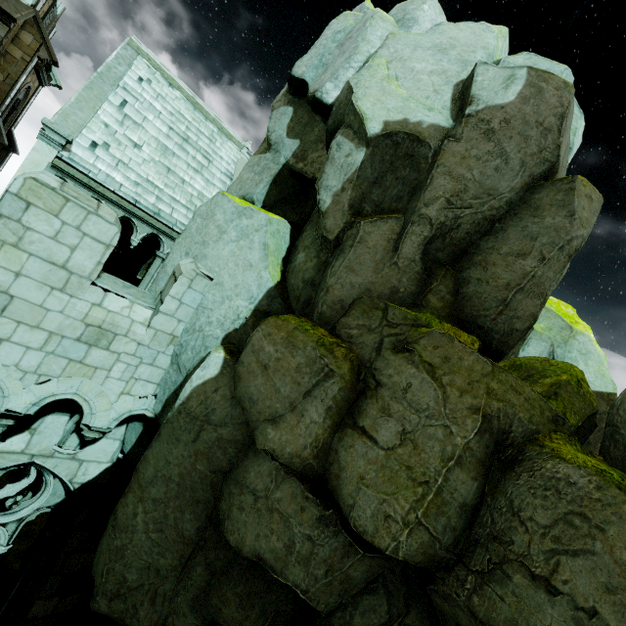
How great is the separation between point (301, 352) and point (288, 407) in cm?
88

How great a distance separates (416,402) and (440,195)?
12.0 ft

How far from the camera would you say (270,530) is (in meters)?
4.06

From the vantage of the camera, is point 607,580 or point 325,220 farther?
point 325,220

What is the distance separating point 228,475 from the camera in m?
4.93

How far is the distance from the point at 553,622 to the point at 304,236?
6313 millimetres

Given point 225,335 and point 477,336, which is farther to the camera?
point 225,335

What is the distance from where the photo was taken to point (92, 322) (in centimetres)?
512

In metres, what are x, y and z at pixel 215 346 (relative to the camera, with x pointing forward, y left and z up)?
(5.63, 1.75, -0.61)

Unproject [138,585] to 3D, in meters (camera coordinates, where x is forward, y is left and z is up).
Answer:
(5.47, 3.05, -4.76)

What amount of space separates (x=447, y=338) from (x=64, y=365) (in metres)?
5.99

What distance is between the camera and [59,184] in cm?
458

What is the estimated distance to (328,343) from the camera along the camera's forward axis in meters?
5.18

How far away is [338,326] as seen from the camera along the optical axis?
549cm

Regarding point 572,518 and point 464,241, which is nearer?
point 572,518

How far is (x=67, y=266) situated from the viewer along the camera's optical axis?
4.75 meters

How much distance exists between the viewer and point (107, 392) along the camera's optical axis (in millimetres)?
5555

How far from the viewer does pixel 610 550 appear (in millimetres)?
2666

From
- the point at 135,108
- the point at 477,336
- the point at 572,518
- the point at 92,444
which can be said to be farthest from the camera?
the point at 135,108

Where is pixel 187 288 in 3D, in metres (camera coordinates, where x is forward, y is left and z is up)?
(5.86, 2.35, 0.47)

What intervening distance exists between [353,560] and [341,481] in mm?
831

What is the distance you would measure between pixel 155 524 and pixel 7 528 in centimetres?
373

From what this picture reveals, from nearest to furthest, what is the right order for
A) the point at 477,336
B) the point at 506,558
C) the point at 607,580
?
the point at 607,580, the point at 506,558, the point at 477,336
